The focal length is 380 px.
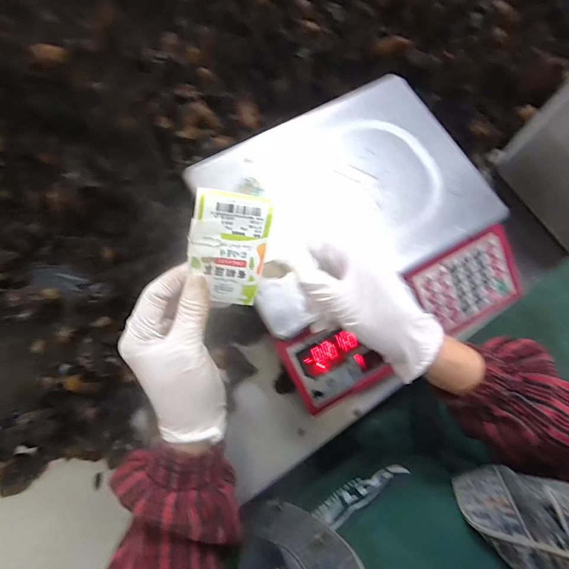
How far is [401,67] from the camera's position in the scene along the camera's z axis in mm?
505

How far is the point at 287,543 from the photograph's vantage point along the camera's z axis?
0.299 meters

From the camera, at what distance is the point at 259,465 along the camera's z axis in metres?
0.434

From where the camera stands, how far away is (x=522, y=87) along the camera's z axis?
1.752 ft

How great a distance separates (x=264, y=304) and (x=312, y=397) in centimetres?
12.1

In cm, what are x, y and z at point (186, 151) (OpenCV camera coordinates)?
(-12.2, -16.5, 46.6)

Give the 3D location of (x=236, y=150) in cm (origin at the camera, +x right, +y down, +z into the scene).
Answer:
(-5.6, -15.6, 43.9)

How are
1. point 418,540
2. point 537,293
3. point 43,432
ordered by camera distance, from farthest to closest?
point 537,293
point 43,432
point 418,540

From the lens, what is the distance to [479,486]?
271mm

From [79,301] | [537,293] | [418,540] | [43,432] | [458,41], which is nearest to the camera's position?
[418,540]

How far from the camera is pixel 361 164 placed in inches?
17.36

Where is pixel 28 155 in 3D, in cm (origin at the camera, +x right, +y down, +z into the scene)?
(-32.2, -16.3, 47.6)

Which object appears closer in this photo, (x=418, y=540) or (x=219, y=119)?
(x=418, y=540)

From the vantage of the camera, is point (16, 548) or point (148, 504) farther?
point (16, 548)

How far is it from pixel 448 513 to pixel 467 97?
1.697 ft

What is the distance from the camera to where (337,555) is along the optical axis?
10.08 inches

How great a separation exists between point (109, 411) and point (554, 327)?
1.469m

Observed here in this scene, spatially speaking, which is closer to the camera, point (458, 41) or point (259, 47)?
point (259, 47)

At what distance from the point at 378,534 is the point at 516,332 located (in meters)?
1.345

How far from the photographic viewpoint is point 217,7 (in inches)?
19.10

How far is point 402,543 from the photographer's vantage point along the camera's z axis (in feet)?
0.814

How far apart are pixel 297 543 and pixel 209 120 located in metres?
0.450

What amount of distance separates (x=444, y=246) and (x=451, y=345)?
0.574ft
